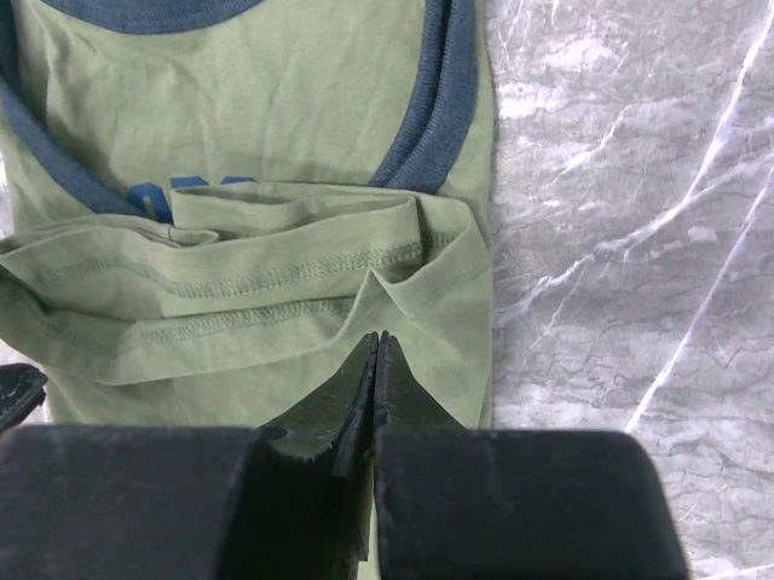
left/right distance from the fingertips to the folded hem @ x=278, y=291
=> 4.0 cm to the left
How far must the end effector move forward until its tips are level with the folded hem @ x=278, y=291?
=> about 3.2 cm
